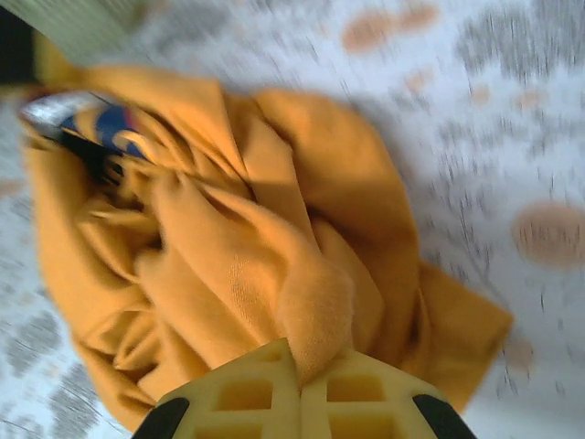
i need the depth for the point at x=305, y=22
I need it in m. 0.345 m.
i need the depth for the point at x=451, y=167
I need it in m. 0.227 m.
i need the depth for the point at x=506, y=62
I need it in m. 0.239 m.
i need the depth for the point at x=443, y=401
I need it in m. 0.061 m.
